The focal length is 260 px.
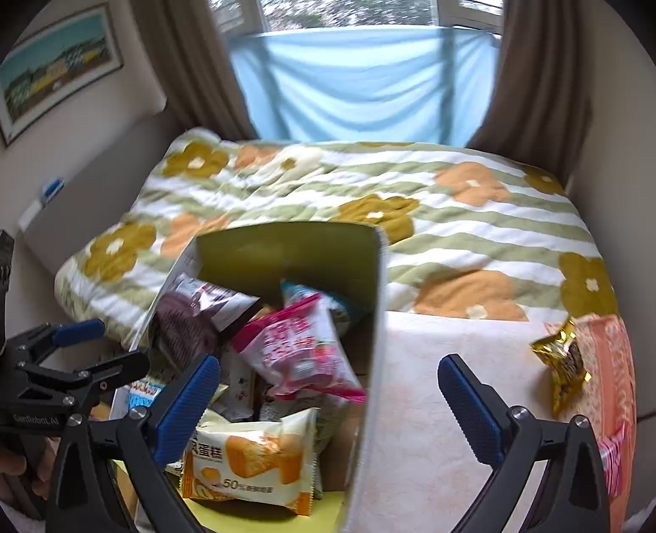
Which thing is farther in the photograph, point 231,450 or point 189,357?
point 189,357

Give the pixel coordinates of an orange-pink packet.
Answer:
[613,463]

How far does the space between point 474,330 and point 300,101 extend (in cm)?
138.6

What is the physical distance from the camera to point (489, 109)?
0.829 m

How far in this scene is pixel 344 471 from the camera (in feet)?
0.694

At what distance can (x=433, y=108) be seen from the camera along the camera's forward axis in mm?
1085

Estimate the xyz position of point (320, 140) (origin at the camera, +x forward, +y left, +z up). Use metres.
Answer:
(1.379, 0.039, 0.728)

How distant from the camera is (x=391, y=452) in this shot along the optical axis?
0.226m

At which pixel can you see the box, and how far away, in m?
(283,248), 0.323 m

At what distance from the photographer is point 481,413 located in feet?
0.215

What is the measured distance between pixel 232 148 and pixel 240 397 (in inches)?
46.66

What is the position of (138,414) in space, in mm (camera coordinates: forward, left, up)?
(57, 61, -47)

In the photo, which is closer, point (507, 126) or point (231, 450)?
point (231, 450)

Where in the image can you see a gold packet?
(562,363)

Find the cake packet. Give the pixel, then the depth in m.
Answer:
[249, 460], 0.140 m

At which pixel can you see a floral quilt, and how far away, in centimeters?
(454, 226), 68.1 centimeters

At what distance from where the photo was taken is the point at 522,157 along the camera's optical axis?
3.061 ft

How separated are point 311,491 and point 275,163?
1069 millimetres

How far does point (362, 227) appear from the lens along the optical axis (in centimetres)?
27.5

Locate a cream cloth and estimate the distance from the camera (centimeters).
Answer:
(424, 418), 24.6 centimeters

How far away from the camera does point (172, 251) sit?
740 millimetres

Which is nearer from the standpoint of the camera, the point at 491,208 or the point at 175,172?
the point at 491,208

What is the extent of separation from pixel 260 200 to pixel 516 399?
932mm
